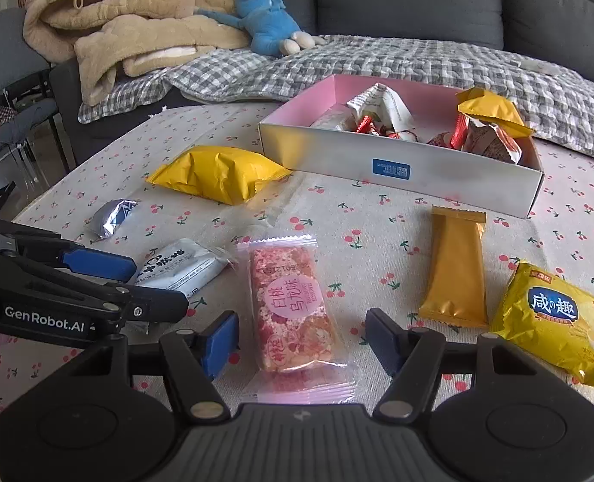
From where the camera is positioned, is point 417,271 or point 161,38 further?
point 161,38

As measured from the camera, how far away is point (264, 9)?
69.7 centimetres

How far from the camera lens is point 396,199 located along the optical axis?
24.3cm

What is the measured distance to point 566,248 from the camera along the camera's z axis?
0.595 ft

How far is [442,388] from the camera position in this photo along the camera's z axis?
0.419 ft

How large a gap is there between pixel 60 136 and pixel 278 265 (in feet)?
4.83

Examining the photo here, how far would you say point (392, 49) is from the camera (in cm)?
58.5

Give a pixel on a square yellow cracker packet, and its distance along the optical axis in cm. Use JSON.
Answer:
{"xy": [557, 324], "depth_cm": 11.5}

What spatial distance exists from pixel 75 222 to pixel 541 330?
406 mm

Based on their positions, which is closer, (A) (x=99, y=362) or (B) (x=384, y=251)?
(A) (x=99, y=362)

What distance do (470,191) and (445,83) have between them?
0.788 feet

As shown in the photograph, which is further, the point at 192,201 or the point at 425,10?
the point at 425,10

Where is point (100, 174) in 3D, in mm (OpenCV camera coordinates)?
(-272, -92, 377)

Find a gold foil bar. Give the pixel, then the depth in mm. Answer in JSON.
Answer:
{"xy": [456, 271], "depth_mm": 169}

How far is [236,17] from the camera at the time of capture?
0.78m

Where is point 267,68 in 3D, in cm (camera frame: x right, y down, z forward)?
(-5.4, -31.0, 51.3)

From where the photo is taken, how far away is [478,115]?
0.754 ft

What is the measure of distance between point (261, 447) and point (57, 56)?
1.22 metres

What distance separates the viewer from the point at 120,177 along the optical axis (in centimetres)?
35.7
